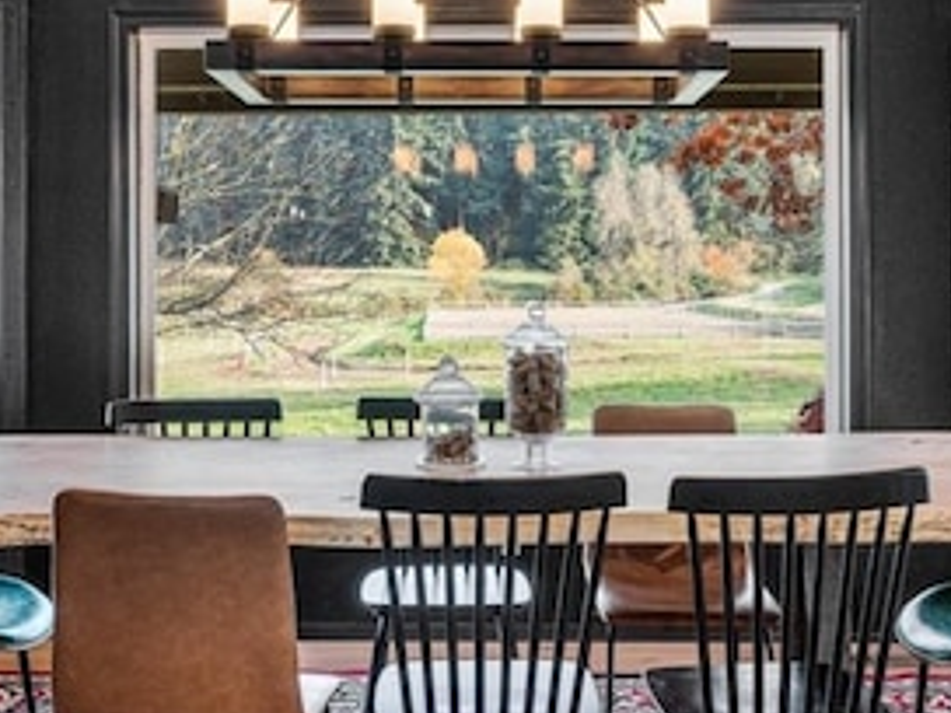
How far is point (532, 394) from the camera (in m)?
2.91
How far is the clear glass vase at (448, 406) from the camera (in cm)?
291.2
